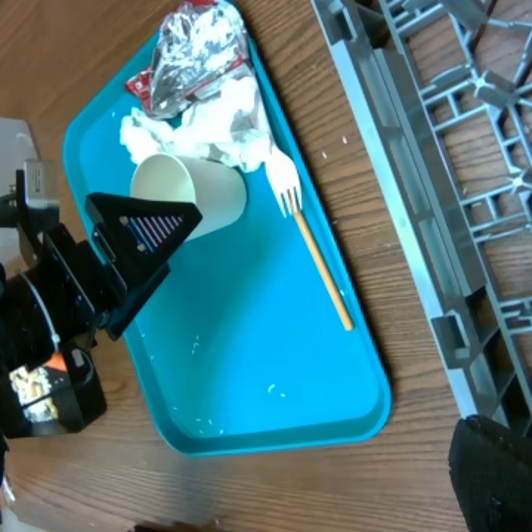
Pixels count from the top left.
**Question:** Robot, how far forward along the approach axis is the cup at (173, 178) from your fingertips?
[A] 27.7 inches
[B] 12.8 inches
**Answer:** [B] 12.8 inches

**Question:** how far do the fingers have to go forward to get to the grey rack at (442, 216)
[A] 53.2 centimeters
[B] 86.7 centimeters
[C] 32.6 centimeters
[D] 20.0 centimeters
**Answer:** [D] 20.0 centimeters

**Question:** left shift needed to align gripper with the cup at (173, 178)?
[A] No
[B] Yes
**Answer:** [B] Yes

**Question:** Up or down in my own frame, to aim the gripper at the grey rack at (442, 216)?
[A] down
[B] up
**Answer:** [A] down

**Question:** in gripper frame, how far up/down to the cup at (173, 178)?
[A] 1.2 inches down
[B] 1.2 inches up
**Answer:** [A] 1.2 inches down

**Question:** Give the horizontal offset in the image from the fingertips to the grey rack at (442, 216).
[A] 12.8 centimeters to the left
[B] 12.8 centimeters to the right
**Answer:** [B] 12.8 centimeters to the right

